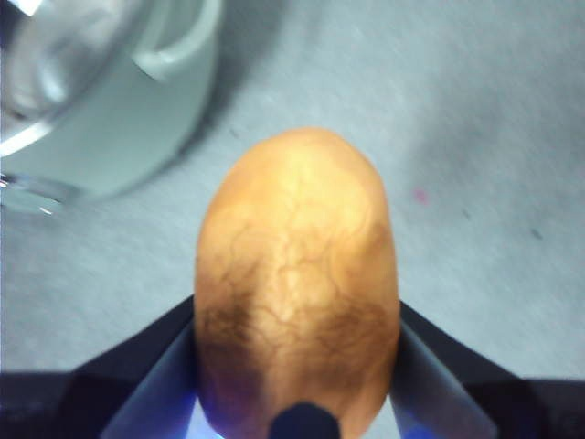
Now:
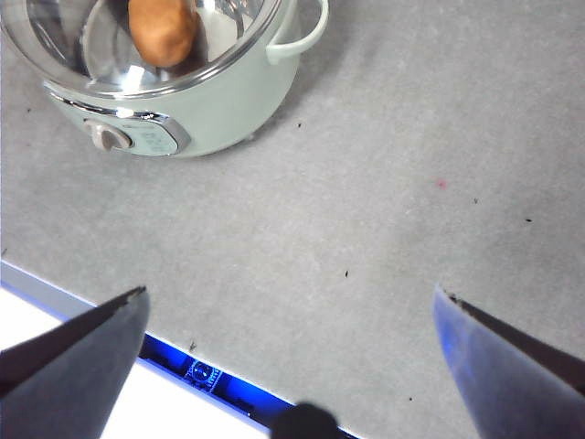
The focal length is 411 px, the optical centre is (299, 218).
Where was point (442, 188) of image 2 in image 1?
[423, 200]
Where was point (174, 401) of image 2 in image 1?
out of view
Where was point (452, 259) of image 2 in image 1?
[441, 291]
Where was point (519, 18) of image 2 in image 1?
out of view
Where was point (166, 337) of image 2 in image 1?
hidden
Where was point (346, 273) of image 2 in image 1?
hidden
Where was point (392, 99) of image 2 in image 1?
[350, 83]
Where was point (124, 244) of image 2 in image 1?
[40, 311]
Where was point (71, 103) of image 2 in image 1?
out of view
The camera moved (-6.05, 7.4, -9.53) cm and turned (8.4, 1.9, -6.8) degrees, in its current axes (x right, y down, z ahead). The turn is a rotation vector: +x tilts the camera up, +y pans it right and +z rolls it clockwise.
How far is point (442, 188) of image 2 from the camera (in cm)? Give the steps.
Match in image 1: (423, 200)
Lens distortion: small
With the camera's turn undone = (423, 200) rotated by (-8.4, -1.9, 6.8) degrees = (407, 274)
Shift in y = 274 − 188 = 86 px
Pixels from centre = 274 − 218 = 56 px
Depth = (focal length × move down − pixels from centre × move ahead) ÷ shift = (411 × 7.4 − 56 × (-9.53)) ÷ 86 = (3041.4 − (-533.68)) ÷ 86 = 3575.08 ÷ 86 = 41.6 cm
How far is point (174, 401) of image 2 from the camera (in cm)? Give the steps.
Match in image 1: out of view, so can't triangulate
Depth by eye ≈ 38.2 cm
